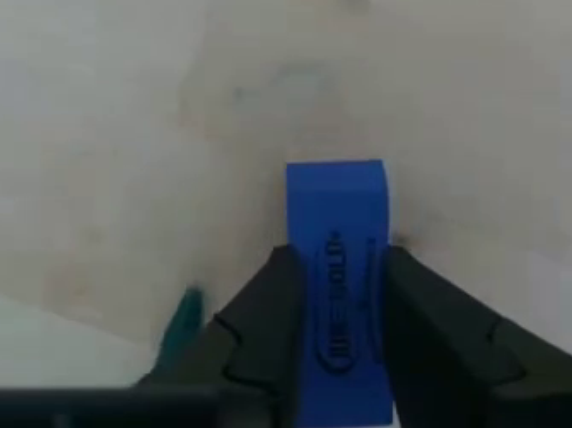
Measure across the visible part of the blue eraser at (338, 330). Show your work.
True size ≈ 4.8 cm
Opposite edges: (336, 162), (340, 427)
Size in pixels = √((340 − 336)² + (427 − 162)²) = 265 px
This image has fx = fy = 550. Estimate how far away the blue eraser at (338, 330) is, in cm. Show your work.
Depth = focal length × true size / size in pixels = 550 × 4.8 / 265 = 10.0 cm
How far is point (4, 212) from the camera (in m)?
0.116
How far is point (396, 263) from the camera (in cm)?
9.8
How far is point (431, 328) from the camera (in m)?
0.074
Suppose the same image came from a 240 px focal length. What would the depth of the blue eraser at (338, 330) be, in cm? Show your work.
Depth = focal length × true size / size in pixels = 240 × 4.8 / 265 = 4.3 cm
